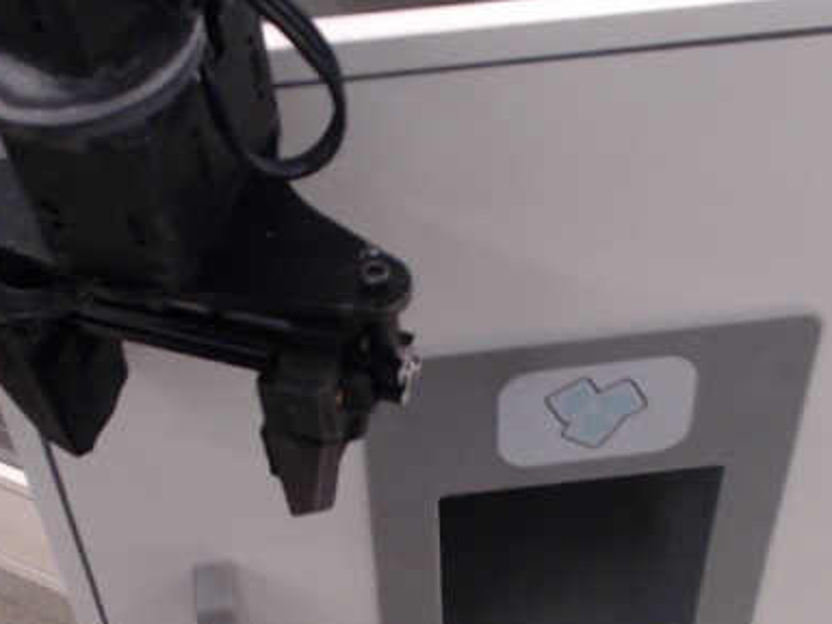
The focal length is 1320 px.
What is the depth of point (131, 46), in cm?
19.4
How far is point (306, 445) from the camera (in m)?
0.255
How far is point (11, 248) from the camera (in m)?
0.241
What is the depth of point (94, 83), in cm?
19.2
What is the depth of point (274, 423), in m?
0.252
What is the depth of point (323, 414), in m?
0.245
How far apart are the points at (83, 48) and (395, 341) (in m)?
0.079
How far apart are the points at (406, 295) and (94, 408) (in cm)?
9.7
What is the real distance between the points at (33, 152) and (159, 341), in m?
0.054
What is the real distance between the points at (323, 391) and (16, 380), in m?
0.073
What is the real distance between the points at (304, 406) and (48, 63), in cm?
7.6
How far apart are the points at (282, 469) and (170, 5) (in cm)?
10.4
